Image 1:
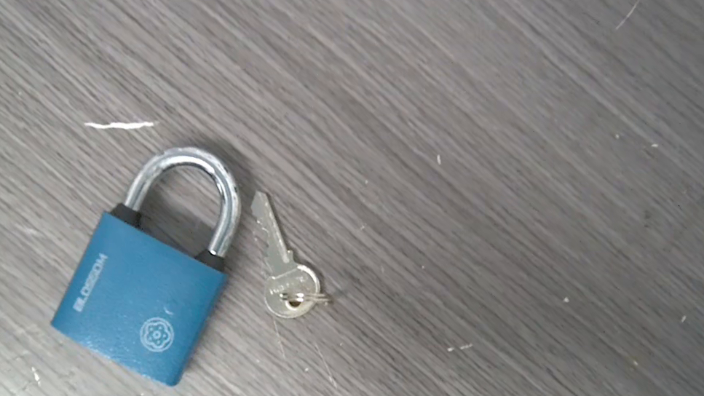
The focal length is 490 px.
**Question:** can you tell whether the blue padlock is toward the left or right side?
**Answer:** left

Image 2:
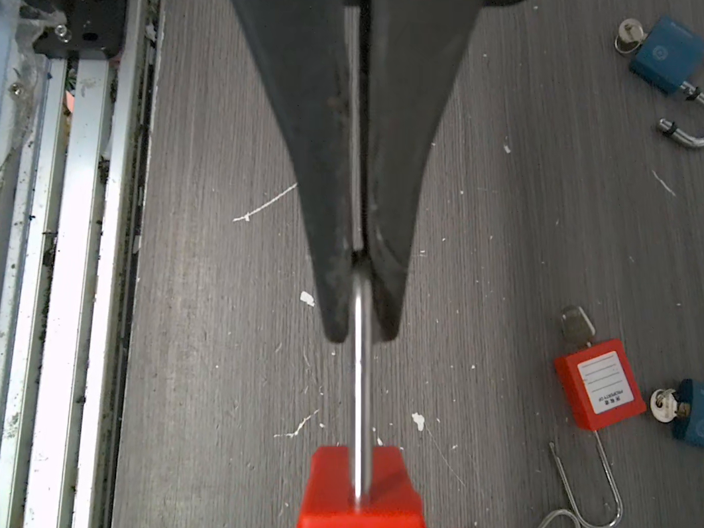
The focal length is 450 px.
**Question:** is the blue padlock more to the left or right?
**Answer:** right

